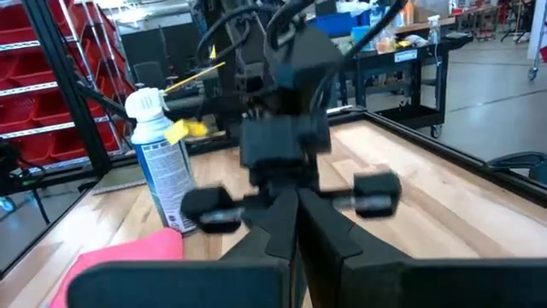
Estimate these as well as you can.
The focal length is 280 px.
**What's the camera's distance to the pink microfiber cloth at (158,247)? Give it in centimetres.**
Around 37.5 cm.

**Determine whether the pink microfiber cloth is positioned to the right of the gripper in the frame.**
Nope.

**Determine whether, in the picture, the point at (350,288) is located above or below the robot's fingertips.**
Below.

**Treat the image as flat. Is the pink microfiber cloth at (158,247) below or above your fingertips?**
Below.

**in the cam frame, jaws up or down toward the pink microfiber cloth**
Down.

